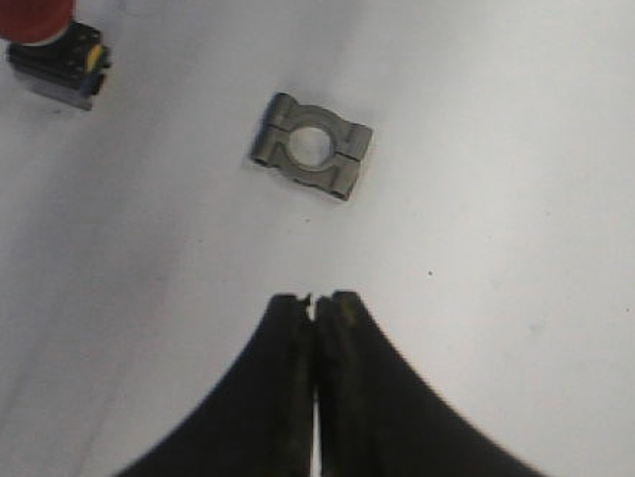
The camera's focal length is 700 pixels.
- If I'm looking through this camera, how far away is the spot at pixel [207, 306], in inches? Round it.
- 13 in.
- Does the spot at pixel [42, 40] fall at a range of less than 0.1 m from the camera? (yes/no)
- No.
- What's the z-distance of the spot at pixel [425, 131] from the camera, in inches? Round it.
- 14 in.
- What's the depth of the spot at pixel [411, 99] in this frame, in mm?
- 368 mm.
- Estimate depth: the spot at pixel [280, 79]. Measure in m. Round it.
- 0.36 m.
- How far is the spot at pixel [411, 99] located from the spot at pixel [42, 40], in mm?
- 184 mm.
